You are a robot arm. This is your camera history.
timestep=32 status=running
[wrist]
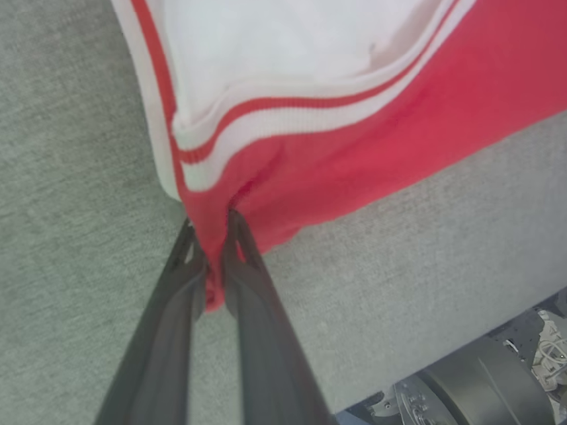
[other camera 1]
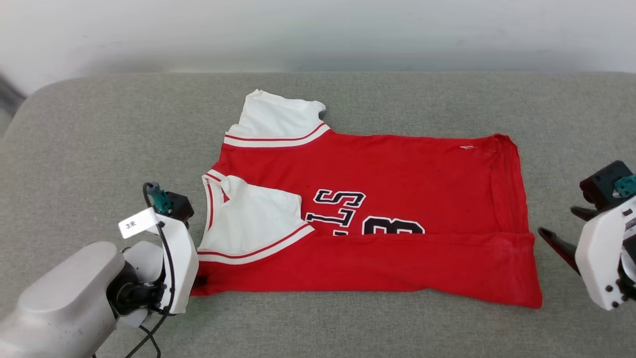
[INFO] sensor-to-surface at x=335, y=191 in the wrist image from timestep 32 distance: 116 mm
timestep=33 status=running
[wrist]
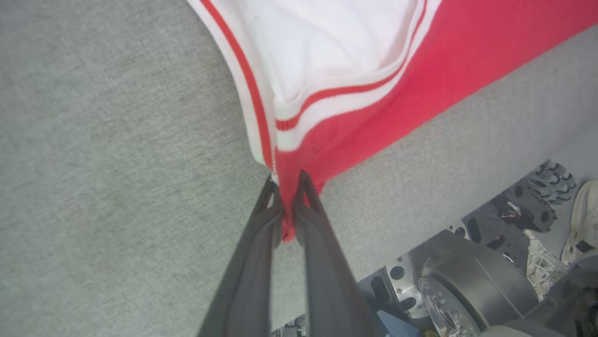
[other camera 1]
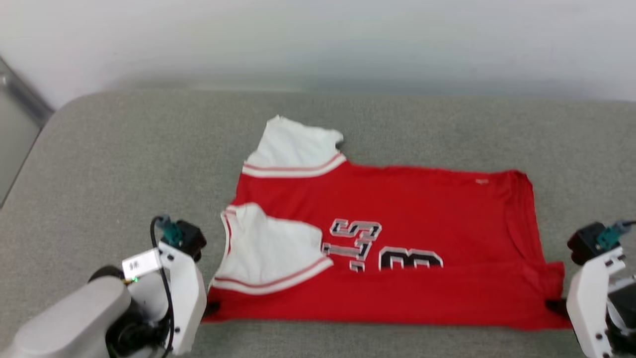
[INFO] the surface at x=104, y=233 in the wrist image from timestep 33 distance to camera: 122 mm
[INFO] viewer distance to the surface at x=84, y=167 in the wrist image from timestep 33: 115 mm
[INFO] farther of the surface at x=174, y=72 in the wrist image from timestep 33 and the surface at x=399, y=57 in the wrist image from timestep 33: the surface at x=399, y=57 in the wrist image from timestep 33
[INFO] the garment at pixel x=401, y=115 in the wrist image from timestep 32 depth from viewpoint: 114 mm
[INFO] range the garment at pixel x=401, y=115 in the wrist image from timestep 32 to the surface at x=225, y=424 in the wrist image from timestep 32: 147 mm
